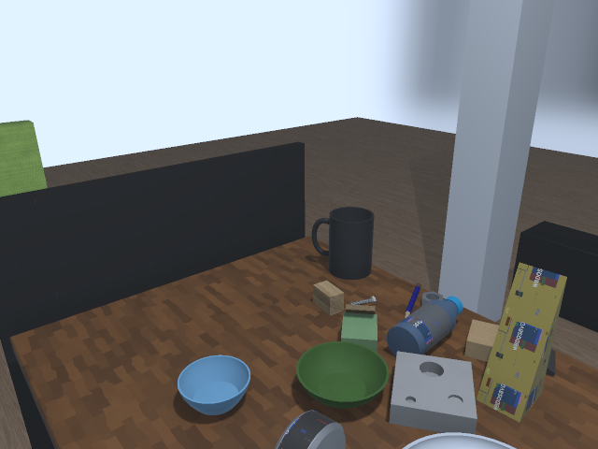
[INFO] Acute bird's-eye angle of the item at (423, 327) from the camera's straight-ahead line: 45 deg
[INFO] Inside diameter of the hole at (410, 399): 0.011 m
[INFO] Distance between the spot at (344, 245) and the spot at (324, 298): 0.123 m
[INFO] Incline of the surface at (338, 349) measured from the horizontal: 63 deg
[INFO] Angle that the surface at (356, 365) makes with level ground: 46 deg
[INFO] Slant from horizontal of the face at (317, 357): 58 deg
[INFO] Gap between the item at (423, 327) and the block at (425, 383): 0.005 m
